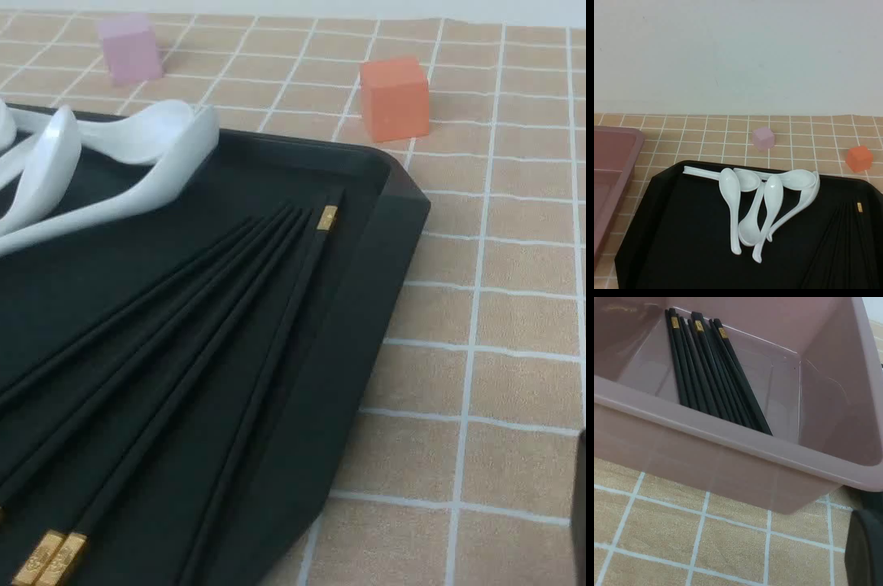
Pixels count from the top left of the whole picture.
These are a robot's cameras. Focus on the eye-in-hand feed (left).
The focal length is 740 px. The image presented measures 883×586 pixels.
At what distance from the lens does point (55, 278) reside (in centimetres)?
37.1

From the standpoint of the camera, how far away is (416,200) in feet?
1.215

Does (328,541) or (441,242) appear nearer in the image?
(328,541)

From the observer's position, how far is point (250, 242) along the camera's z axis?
38.4cm

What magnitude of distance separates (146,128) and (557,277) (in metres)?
0.244

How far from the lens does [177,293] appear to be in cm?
36.0

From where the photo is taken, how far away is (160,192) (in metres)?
0.390

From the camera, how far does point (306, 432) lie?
0.875ft

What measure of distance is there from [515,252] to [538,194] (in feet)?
0.183

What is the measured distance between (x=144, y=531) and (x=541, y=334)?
0.184 metres

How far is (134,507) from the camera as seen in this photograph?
27.1cm

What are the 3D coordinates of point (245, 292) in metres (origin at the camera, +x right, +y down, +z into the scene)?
(-0.022, -0.001, 0.353)

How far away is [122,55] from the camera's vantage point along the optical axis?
54.2 cm

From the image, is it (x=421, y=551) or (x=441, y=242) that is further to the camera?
(x=441, y=242)

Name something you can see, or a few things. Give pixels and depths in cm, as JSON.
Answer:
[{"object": "tray", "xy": [360, 285], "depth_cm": 32.4}, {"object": "chopsticks", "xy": [220, 276], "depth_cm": 36.2}]

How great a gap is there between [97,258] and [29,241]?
31mm

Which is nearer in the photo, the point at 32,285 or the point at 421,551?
the point at 421,551

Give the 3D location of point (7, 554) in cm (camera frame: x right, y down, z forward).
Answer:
(-9.6, 8.9, 26.3)
